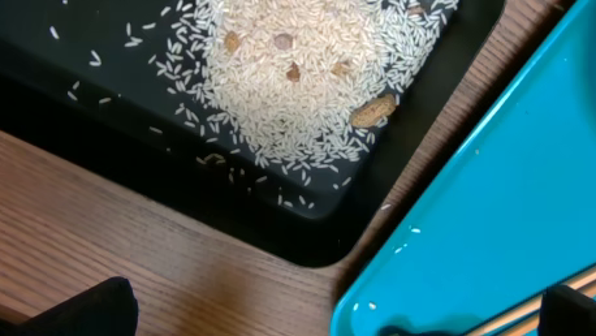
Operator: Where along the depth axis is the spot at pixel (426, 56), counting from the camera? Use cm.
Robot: 23.0 centimeters.
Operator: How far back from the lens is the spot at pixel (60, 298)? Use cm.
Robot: 30.3 centimeters.
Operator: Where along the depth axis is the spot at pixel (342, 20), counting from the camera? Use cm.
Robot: 22.1 centimeters.
